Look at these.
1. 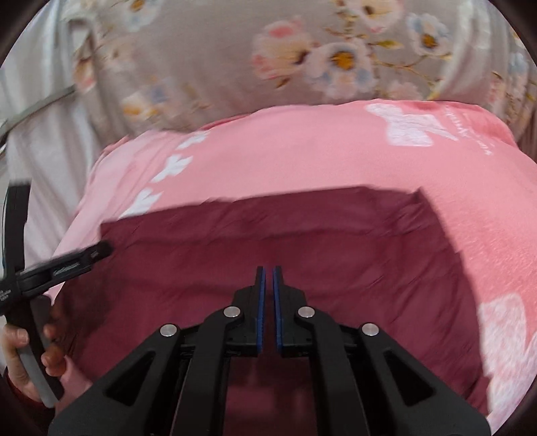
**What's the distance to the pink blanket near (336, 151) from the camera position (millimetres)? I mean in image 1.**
The pink blanket near (336, 151) appears at a camera distance of 359 mm.

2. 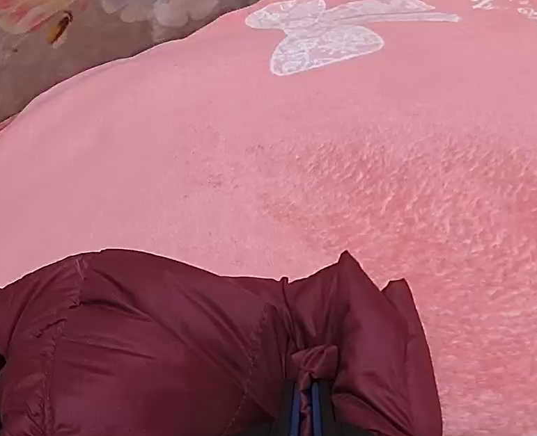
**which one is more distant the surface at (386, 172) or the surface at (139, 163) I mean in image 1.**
Given the surface at (386, 172) and the surface at (139, 163), the farther one from the lens is the surface at (139, 163).

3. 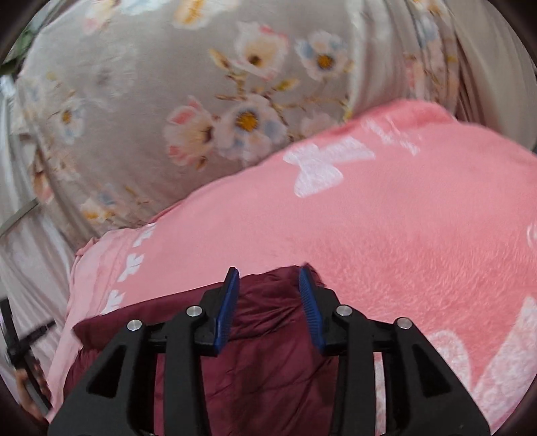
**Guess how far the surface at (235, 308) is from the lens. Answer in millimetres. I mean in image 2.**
The distance from the camera to the surface at (235, 308) is 133 mm.

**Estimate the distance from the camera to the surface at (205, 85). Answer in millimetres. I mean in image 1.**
In camera coordinates, the surface at (205, 85) has a depth of 520 mm.

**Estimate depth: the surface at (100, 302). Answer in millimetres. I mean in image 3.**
The distance from the camera to the surface at (100, 302) is 417 mm.

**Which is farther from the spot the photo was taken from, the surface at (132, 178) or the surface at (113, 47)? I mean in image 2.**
Between the surface at (113, 47) and the surface at (132, 178), the one that lies farther from the camera is the surface at (113, 47).

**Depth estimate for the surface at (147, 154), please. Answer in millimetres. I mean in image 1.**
The surface at (147, 154) sits 542 mm from the camera.

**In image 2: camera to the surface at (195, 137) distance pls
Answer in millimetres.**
The distance between the camera and the surface at (195, 137) comes out to 317 mm.

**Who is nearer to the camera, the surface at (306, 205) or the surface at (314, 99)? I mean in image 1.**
Out of the surface at (306, 205) and the surface at (314, 99), closest to the camera is the surface at (306, 205).

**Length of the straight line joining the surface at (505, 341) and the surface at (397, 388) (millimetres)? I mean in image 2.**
As the crow flies, the surface at (505, 341) to the surface at (397, 388) is 44 mm.

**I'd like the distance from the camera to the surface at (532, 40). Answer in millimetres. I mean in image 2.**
The distance from the camera to the surface at (532, 40) is 313 mm.

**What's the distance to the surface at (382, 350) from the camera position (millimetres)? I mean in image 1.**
The surface at (382, 350) is at a depth of 52 mm.

